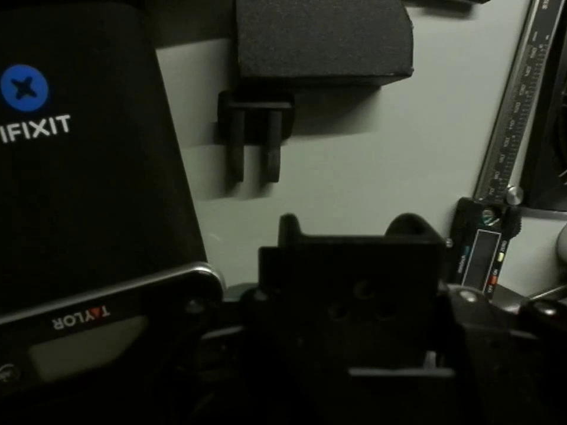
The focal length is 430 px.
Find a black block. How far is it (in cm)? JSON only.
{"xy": [319, 42], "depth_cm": 19.6}
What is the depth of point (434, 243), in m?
0.12
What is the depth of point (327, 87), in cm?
23.5
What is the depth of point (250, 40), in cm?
19.4
